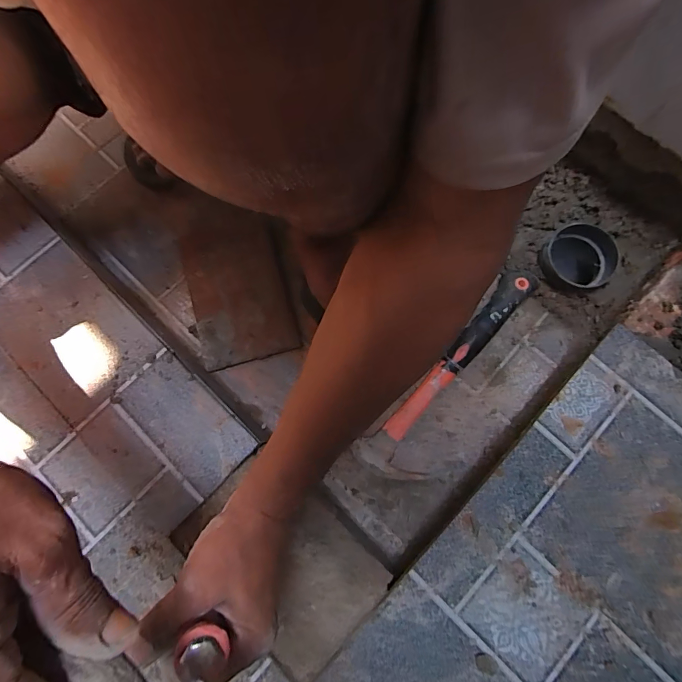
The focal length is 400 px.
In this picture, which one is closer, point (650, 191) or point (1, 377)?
point (1, 377)

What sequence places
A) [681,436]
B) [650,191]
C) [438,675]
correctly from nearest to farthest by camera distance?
[438,675] < [681,436] < [650,191]

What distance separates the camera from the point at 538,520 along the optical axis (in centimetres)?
40.5

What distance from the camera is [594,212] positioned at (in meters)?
0.605

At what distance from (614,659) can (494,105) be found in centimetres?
49.8

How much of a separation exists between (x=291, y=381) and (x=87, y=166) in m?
0.458

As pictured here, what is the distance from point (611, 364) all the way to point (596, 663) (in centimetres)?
29.4

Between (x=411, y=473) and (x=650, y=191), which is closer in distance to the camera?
(x=411, y=473)

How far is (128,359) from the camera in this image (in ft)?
1.463

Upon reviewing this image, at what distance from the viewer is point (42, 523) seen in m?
0.167

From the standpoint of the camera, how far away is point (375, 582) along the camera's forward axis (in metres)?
0.404

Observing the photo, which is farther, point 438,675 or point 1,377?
point 1,377

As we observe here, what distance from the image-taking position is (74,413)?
1.418 feet

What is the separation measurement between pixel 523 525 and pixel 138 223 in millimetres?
622

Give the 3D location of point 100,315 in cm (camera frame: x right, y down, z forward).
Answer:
(-27.9, -2.9, 45.9)

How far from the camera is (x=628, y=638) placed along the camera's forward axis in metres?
0.381

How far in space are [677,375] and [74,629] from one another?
0.563m

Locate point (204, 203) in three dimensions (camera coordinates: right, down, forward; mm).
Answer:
(-202, -204, 588)

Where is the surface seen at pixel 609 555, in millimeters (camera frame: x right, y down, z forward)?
(268, 214, 396)

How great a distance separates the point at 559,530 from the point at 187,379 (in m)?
0.422

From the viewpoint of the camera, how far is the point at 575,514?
15.85 inches

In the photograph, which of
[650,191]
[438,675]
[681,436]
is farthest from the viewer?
[650,191]

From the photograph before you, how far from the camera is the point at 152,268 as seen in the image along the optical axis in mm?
559
